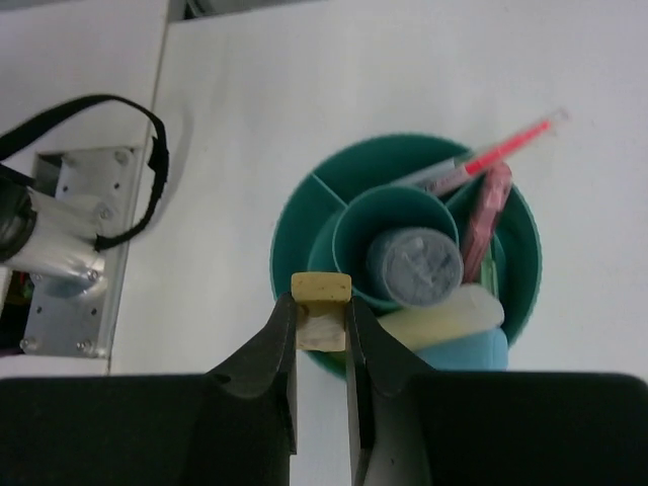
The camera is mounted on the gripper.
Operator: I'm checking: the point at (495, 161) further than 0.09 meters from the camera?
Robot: Yes
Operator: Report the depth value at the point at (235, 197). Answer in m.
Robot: 0.358
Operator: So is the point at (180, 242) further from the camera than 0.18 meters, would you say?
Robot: Yes
